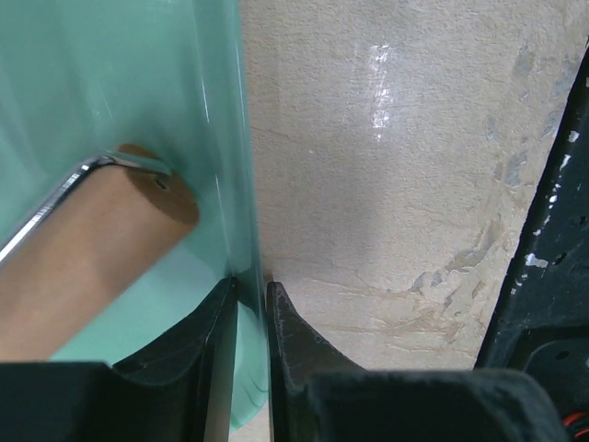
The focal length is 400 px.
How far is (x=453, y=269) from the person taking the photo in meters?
0.163

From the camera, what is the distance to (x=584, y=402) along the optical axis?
0.672 feet

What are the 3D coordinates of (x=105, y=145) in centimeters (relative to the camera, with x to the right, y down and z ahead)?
(-5.9, -2.3, 12.0)

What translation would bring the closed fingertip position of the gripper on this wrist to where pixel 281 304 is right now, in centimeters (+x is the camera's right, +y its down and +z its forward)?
(1.2, -0.2, -3.5)

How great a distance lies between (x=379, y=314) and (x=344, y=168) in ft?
0.239

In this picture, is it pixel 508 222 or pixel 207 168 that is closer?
pixel 207 168

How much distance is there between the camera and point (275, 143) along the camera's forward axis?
0.411 ft

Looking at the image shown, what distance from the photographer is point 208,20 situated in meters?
0.106

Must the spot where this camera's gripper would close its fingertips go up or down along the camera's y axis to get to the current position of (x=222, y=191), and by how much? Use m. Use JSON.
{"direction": "up", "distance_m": 0.035}

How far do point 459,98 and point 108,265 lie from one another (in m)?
0.116

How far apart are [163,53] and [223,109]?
22 mm

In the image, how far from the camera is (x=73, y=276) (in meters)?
0.104

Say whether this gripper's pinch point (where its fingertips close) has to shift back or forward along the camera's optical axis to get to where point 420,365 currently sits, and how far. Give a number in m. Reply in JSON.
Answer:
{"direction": "forward", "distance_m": 0.047}

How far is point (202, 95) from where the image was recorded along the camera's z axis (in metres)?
0.116

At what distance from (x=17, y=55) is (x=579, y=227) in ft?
0.647

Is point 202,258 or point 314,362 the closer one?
point 314,362

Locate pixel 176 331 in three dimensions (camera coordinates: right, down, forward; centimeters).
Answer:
(-2.8, 2.6, 9.2)

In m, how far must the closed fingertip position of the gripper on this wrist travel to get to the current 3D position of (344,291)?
0.040

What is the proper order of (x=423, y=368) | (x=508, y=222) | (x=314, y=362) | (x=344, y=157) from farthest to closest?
(x=423, y=368), (x=508, y=222), (x=344, y=157), (x=314, y=362)

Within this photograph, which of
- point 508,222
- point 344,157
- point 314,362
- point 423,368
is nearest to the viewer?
point 314,362

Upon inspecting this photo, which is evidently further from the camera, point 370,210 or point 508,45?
point 370,210

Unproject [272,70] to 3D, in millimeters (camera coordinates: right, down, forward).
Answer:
(-6, -43, 114)

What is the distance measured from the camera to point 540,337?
7.23 inches

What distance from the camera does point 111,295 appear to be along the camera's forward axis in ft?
0.370

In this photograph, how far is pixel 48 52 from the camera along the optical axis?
104 mm

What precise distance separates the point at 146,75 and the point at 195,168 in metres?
0.031

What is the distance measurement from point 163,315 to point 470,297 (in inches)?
5.11
